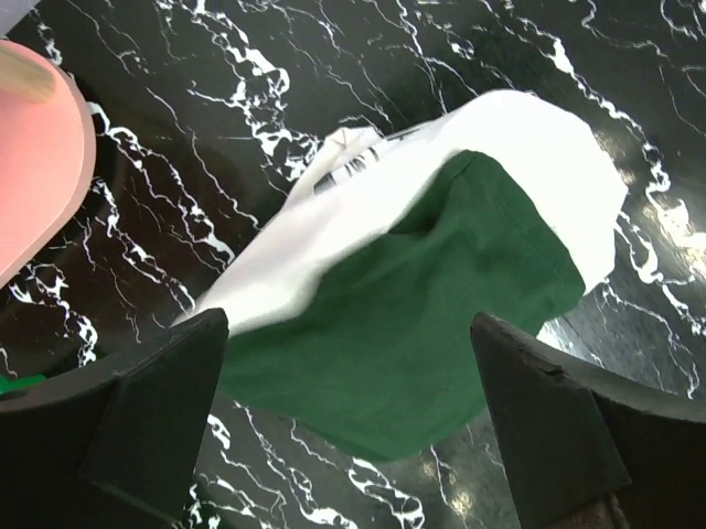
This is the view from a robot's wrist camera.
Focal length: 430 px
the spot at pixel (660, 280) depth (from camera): 13 in
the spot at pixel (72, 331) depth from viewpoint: 16 in
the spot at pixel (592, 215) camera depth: 13 in
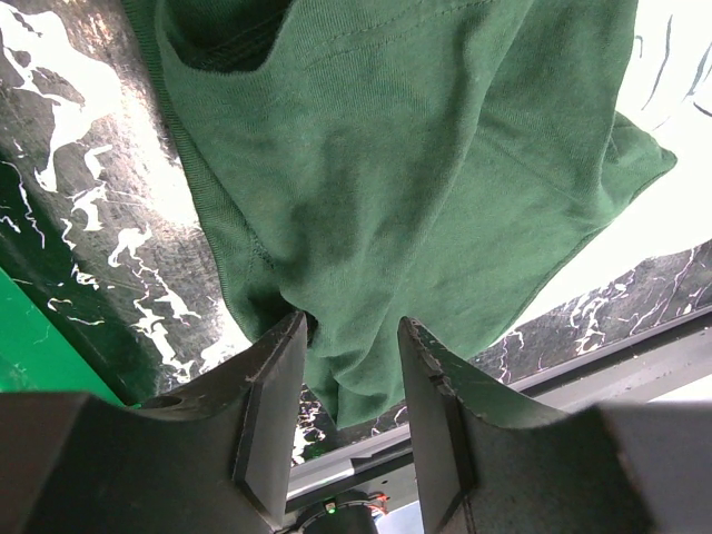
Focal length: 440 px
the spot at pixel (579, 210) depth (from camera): 8 in
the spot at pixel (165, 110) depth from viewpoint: 6 in
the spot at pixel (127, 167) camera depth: 6 in
